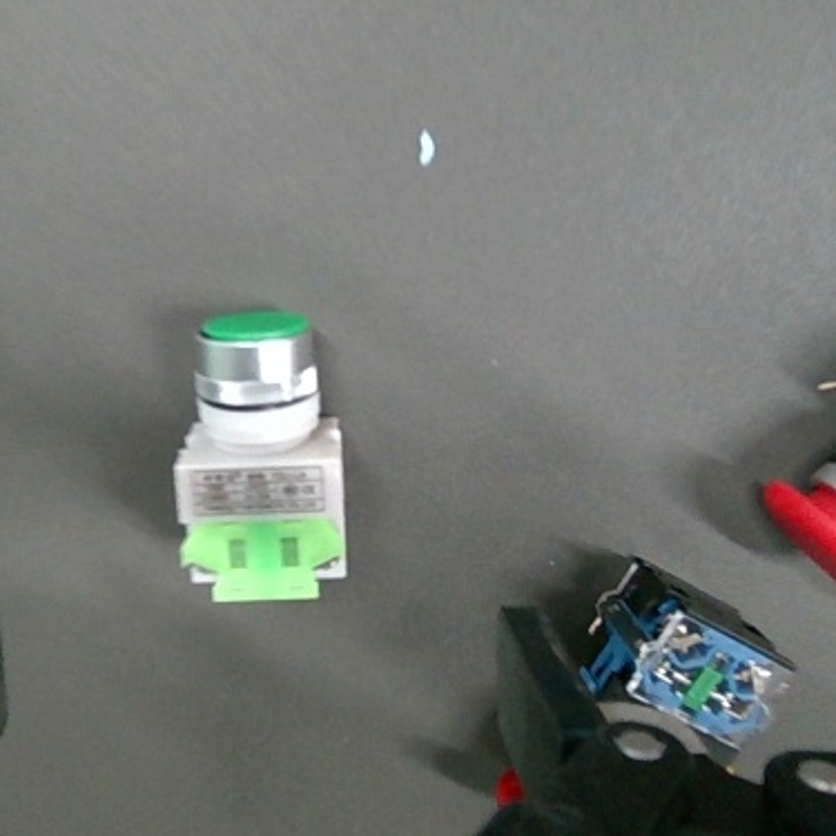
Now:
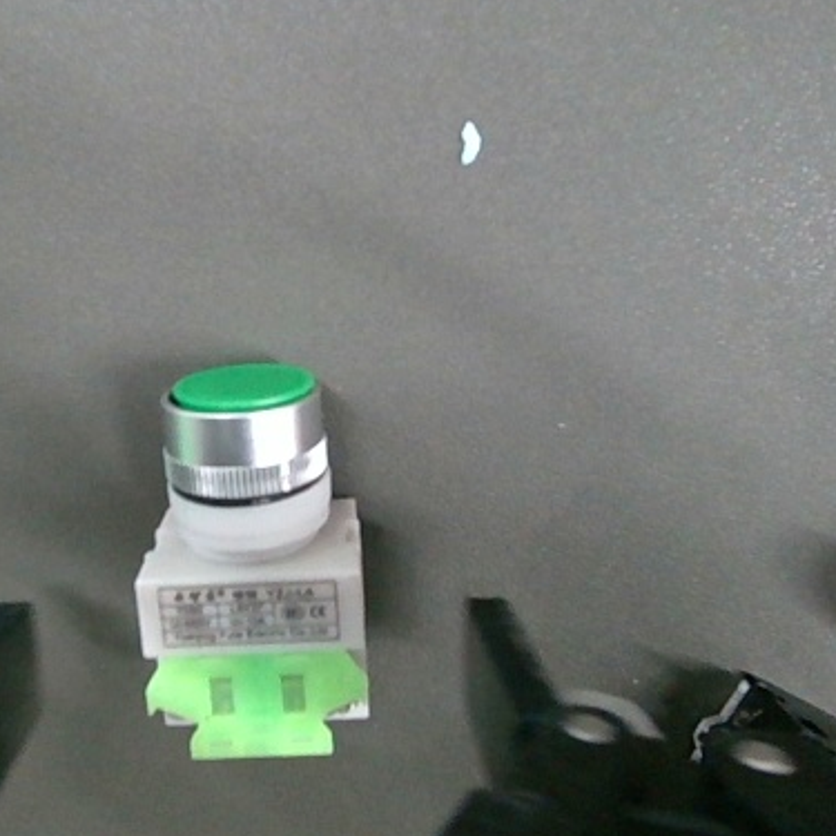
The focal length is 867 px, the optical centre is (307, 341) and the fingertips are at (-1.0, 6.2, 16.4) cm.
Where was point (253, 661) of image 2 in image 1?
[261, 527]
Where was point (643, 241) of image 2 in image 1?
[556, 223]
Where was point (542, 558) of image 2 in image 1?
[480, 465]
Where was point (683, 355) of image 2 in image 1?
[585, 310]
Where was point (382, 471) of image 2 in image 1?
[357, 395]
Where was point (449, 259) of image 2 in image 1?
[410, 235]
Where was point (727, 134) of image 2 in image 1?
[618, 145]
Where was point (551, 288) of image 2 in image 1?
[487, 258]
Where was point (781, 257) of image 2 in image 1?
[658, 237]
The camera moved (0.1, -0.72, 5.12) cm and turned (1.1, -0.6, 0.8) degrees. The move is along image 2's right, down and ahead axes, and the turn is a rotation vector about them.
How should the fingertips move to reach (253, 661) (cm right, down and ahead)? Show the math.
In image 1: (261, 527)
Lens distortion: small
Without the rotation = (261, 527) rotated by (-1.1, 0.6, -0.8) degrees = (273, 545)
Parallax in y = 545 - 661 = -116 px
Pixels from centre = 545 - 341 = 204 px
Depth = (focal length × move down - pixels from centre × move ahead) / parallax = (867 × (-0.72) - 204 × 5.12) / (-116) = (-624.24 - 1044.48) / (-116) = -1668.72 / (-116) = 14.4 cm
Right of the camera = (x - centre x) × depth / focal length = (253 - 307) × 14.4 / 867 = -0.9 cm
Down from the camera = (y - centre y) × depth / focal length = (661 - 341) × 14.4 / 867 = 5.3 cm
Offset = (right, down, depth) - fingertips = (-0.9, 5.3, 14.4) - (-1.0, 6.2, 16.4) = (0.1, -0.9, -2.0) cm
Between the fingers? maybe
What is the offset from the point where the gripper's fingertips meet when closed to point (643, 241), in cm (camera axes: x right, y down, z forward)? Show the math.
In image 1: (556, 223)
Lens distortion: small
Without the rotation = (556, 223) rotated by (-1.1, 0.6, -0.8) degrees = (564, 236)
Parallax in x = 564 - 643 = -79 px
Pixels from centre = 564 - 307 = 257 px
Depth = (focal length × move right - pixels from centre × move ahead) / parallax = (867 × 0.1 - 257 × 5.12) / (-79) = (86.7 - 1315.84) / (-79) = -1229.14 / (-79) = 15.6 cm
Right of the camera = (x - centre x) × depth / focal length = (643 - 307) × 15.6 / 867 = 6.0 cm
Down from the camera = (y - centre y) × depth / focal length = (241 - 341) × 15.6 / 867 = -1.8 cm
Offset = (right, down, depth) - fingertips = (6.0, -1.8, 15.6) - (-1.0, 6.2, 16.4) = (7.0, -8.0, -0.8) cm
Between the fingers? no
